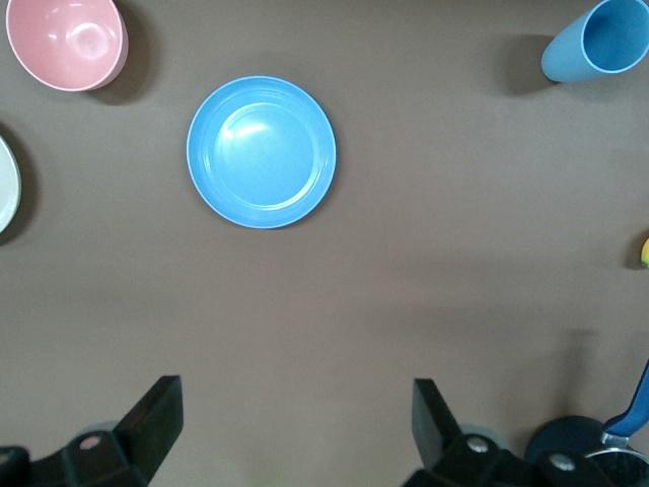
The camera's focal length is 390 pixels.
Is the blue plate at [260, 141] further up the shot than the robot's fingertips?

Yes.

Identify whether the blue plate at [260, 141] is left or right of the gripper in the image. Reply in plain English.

Measured against the claw, the blue plate at [260, 141] lies left.

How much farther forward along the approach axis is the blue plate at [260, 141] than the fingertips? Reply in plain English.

In the gripper's forward direction, the gap from the tips to the blue plate at [260, 141] measures 39.1 cm.

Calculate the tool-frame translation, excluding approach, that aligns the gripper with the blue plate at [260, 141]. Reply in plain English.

To center the blue plate at [260, 141] on the tool axis, the gripper moves 7.7 cm left and 15.6 cm up.

